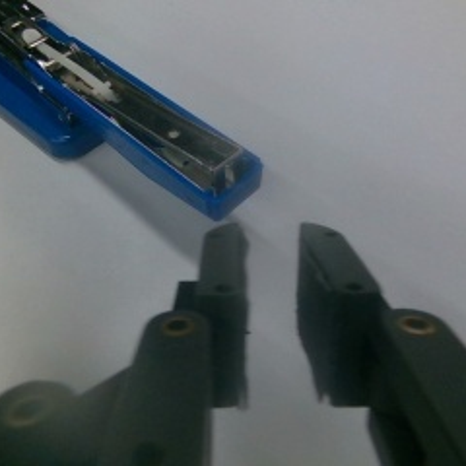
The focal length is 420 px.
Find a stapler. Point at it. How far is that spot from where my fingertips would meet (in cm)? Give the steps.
Where the fingertips would meet: pixel (265, 257), depth ≈ 11.2 cm
Stapler: pixel (113, 107), depth ≈ 15.7 cm
Ahead = object depth - fingertip depth = 15.7 - 11.2 = 4.5 cm
Right of the fingertips ≈ -5.3 cm
Down from the fingertips ≈ -5.3 cm
Distance = √(ahead² + right² + down²) = √(4.5² + (-5.3)² + (-5.3)²) = 8.7 cm
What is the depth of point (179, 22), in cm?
24.4
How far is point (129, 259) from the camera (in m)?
0.16
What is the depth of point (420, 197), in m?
0.17
